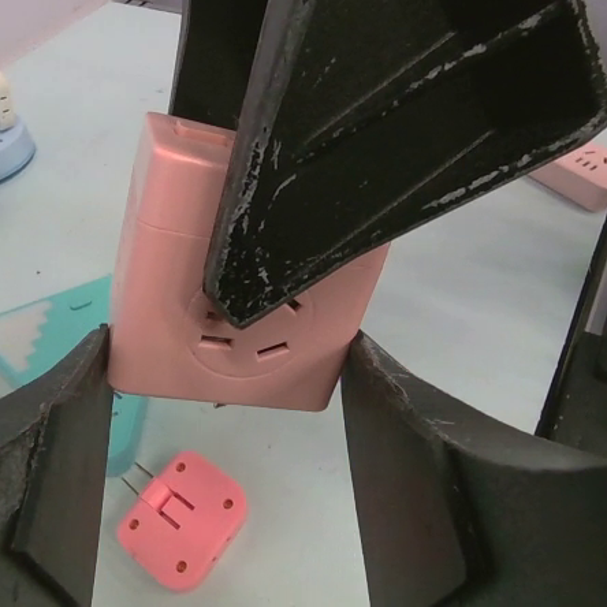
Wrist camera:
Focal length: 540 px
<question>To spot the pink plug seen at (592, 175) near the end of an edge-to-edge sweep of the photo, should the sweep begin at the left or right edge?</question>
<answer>left</answer>
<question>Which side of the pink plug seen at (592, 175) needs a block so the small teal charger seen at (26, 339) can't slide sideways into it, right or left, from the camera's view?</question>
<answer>left</answer>
